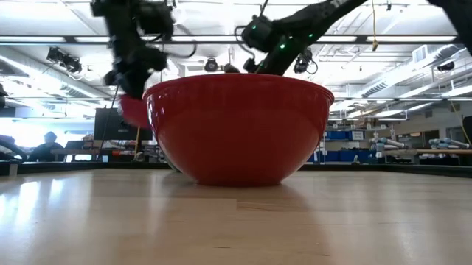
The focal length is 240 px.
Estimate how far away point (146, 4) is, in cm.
51.0
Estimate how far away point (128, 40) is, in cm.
47.3
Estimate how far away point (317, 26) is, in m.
0.489
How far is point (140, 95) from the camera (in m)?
0.495
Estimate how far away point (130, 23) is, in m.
0.480
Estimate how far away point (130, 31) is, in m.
0.477
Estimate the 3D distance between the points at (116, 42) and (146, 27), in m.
0.073
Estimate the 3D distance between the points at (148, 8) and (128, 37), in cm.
7.7
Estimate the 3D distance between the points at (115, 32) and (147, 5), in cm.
10.0
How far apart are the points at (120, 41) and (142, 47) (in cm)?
7.7
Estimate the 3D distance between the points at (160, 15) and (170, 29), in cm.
3.4
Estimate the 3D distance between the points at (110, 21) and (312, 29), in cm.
39.8
